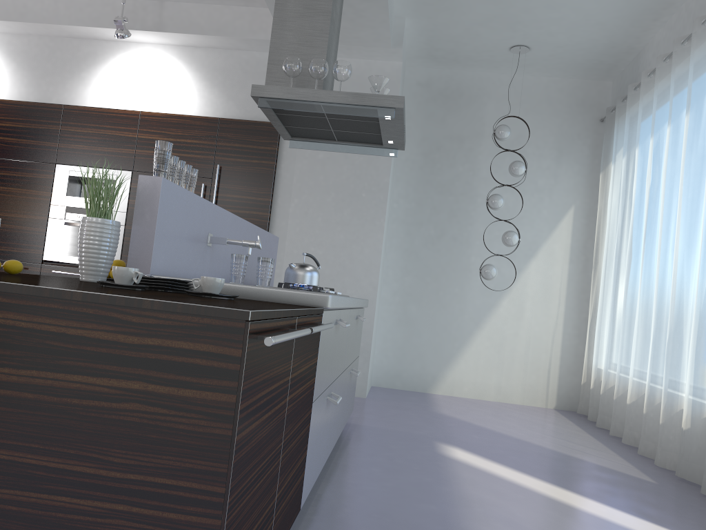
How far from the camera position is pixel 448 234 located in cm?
656

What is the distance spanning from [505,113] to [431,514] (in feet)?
16.2

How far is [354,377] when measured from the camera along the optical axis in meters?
4.28

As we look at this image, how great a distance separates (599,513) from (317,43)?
3.13 meters

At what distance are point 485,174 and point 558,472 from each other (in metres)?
3.64

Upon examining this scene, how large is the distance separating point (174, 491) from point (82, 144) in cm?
555

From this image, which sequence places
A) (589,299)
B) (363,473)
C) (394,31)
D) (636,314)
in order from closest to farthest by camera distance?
(363,473) < (636,314) < (394,31) < (589,299)

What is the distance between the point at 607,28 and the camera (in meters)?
5.36

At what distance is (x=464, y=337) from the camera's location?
648cm

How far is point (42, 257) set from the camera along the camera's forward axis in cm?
600

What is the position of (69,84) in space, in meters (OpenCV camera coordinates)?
(-2.85, -1.81, 6.15)

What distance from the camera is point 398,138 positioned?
4.20 metres

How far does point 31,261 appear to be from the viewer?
19.7 feet

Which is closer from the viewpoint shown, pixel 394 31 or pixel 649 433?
pixel 649 433

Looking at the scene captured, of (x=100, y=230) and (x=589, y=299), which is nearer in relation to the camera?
(x=100, y=230)

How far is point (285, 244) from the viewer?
5.84 m

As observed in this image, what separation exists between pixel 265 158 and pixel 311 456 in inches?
154

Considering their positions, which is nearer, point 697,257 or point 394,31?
point 697,257

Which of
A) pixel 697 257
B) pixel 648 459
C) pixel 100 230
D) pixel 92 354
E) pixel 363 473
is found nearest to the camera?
pixel 92 354

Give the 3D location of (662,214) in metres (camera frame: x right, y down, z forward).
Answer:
(2.30, -0.37, 4.54)

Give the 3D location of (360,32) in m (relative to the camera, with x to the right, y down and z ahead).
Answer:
(0.07, -2.01, 5.31)

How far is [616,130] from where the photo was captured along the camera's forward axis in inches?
230

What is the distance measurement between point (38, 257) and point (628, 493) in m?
5.46
